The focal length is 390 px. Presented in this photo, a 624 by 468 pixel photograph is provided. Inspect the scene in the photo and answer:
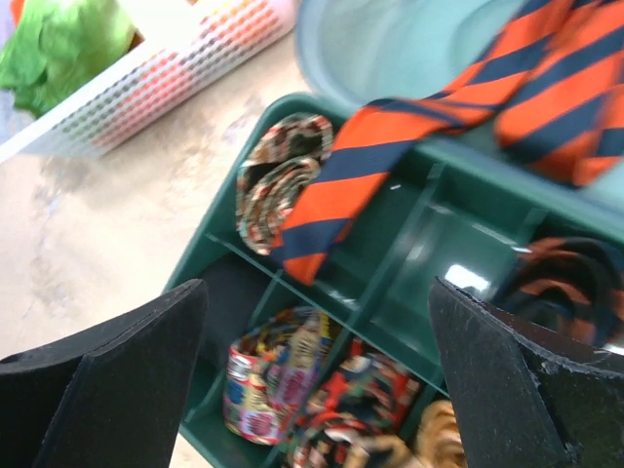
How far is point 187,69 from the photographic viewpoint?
1.120 feet

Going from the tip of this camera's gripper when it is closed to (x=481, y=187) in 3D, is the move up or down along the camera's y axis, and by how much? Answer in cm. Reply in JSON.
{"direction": "up", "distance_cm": 4.8}

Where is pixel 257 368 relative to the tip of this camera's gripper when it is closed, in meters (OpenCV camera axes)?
(-0.036, 0.060, 0.084)

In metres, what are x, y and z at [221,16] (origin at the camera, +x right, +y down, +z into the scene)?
(-0.077, -0.175, 0.297)

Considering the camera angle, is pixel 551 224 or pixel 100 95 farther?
pixel 100 95

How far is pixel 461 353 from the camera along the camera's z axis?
0.374 ft

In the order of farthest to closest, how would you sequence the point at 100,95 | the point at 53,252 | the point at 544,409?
the point at 53,252
the point at 100,95
the point at 544,409

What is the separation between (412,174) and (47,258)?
1.387 ft

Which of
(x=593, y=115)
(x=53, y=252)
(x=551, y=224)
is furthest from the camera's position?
(x=53, y=252)

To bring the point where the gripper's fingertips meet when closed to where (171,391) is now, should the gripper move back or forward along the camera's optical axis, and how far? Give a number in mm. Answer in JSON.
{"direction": "back", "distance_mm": 37}

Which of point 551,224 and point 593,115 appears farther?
point 593,115

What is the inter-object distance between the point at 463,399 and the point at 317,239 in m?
0.131

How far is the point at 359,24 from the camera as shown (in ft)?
1.130

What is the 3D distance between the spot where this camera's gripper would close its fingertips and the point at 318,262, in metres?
0.078

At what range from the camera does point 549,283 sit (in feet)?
0.633

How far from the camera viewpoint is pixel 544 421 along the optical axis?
7.2 centimetres

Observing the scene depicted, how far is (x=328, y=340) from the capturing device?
24.1 centimetres

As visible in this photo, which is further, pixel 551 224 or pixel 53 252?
pixel 53 252

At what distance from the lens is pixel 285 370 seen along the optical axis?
0.709ft

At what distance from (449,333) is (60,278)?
1.475 feet

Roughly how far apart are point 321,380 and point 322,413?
0.063 ft

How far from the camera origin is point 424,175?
25.1 cm

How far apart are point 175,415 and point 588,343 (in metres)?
0.186

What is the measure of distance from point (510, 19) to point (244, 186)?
22.7cm

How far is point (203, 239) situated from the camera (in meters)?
0.270

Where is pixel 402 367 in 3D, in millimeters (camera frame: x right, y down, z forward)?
(50, 77, 232)

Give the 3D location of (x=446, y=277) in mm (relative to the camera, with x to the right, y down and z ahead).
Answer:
(93, 28, 283)
